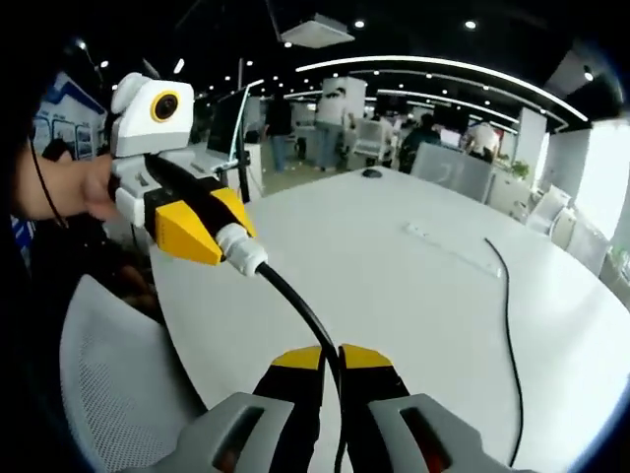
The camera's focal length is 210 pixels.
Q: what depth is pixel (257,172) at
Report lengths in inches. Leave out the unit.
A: 77.5
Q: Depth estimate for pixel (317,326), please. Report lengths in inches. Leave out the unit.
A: 4.0
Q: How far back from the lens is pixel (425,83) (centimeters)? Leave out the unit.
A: 347.1
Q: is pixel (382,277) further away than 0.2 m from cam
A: Yes
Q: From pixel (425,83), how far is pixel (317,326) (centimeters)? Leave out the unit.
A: 576.5
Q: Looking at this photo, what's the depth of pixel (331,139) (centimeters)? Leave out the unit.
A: 329.6
